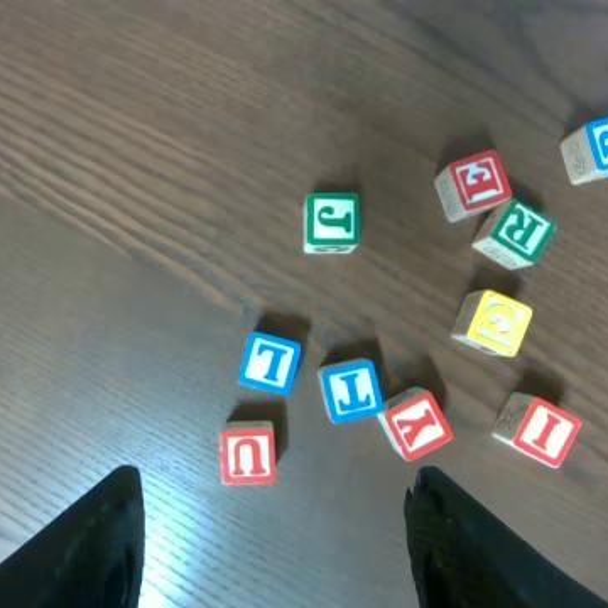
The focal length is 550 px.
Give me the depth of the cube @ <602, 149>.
316 millimetres

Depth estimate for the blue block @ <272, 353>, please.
309 millimetres

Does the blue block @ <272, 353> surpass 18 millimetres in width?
yes

